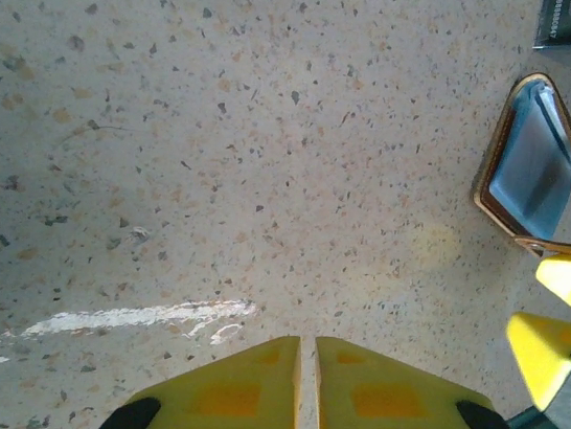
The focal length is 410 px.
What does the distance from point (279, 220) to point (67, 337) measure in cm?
7.3

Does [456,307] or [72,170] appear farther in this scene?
[456,307]

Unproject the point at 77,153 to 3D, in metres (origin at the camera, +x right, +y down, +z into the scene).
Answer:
(-0.053, -0.016, 0.105)

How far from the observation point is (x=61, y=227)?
10.6 centimetres

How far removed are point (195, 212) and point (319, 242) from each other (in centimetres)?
5.4

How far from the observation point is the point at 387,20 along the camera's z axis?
0.16 metres

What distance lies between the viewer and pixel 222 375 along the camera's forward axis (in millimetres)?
72

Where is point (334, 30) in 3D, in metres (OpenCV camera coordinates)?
(0.017, -0.065, 0.142)

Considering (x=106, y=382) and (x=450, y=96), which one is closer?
(x=106, y=382)

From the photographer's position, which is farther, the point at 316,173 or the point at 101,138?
the point at 316,173

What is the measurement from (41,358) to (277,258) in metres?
0.08

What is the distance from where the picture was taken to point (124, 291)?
120 millimetres

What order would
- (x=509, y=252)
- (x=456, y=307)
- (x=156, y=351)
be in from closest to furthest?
1. (x=156, y=351)
2. (x=456, y=307)
3. (x=509, y=252)

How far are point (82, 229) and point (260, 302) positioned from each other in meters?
0.07

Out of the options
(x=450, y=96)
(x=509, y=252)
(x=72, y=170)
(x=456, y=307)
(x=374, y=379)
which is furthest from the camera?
(x=509, y=252)

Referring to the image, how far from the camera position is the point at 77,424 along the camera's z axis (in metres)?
0.12

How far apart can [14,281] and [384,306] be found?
149 millimetres

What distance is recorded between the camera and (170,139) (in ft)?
0.39

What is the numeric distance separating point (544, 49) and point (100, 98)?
0.24 meters

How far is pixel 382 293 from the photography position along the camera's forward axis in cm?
19.1

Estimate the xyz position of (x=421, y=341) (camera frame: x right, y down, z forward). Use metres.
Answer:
(0.075, 0.070, 0.221)

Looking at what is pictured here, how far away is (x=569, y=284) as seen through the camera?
8.82 inches

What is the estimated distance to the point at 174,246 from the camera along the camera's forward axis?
0.411 feet
